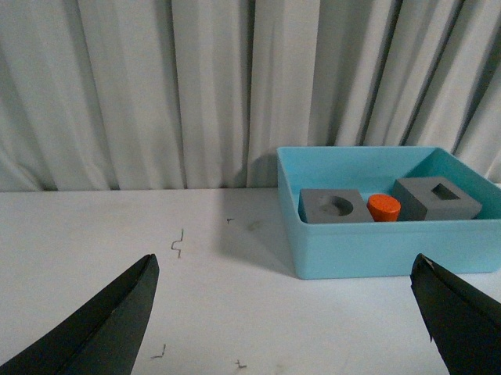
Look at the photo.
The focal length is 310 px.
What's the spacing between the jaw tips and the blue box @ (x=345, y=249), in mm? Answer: About 319 millimeters straight-line.
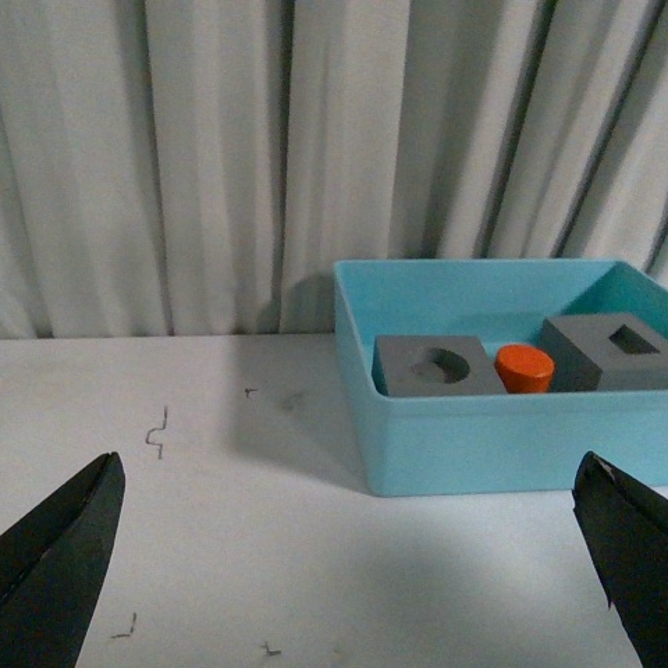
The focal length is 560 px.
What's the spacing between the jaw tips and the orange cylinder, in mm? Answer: About 408 millimeters straight-line.
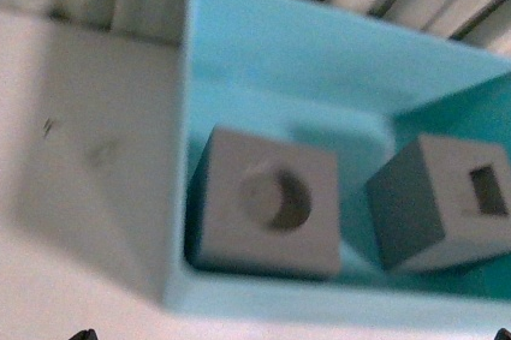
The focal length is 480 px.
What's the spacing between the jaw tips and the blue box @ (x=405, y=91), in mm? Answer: About 411 millimeters straight-line.
